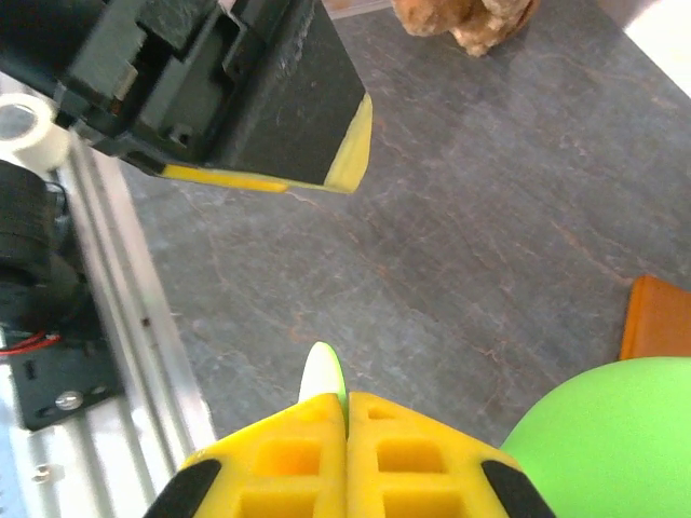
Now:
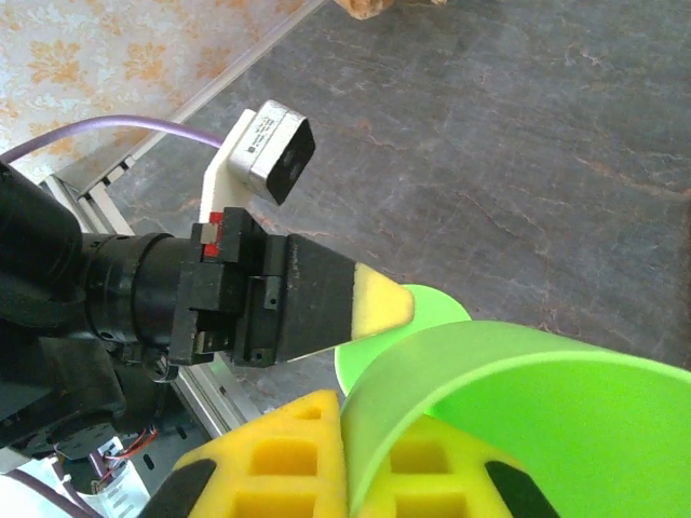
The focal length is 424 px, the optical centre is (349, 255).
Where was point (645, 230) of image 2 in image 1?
[591, 299]
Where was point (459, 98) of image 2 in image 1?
[468, 136]
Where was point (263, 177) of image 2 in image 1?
moved
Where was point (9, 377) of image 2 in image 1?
moved
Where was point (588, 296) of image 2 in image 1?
[535, 338]
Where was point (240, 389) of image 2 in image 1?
[169, 323]
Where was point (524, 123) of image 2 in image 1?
[516, 177]
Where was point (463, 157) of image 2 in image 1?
[459, 184]
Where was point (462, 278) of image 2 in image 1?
[431, 288]
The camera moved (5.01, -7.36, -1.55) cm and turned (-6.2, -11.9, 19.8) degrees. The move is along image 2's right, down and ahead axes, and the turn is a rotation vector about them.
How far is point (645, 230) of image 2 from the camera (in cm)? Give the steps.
Match in image 1: (591, 299)
Lens distortion: small
Without the rotation = (591, 299) rotated by (6.2, 11.9, -19.8) degrees = (718, 142)
Parallax in y = 142 − 230 = -88 px
Pixels from centre = 142 − 255 = -113 px
Depth = (focal length × move down − pixels from centre × move ahead) / parallax = (424 × (-7.36) − (-113) × (-1.55)) / (-88) = (-3120.64 − 175.15) / (-88) = -3295.79 / (-88) = 37.5 cm
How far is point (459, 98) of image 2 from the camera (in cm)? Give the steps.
Match in image 1: (468, 136)
Lens distortion: small
Without the rotation = (468, 136) rotated by (6.2, 11.9, -19.8) degrees = (513, 20)
Parallax in y = 20 − 98 = -78 px
Pixels from centre = 20 − 255 = -235 px
Depth = (focal length × move down − pixels from centre × move ahead) / parallax = (424 × (-7.36) − (-235) × (-1.55)) / (-78) = (-3120.64 − 364.25) / (-78) = -3484.89 / (-78) = 44.7 cm
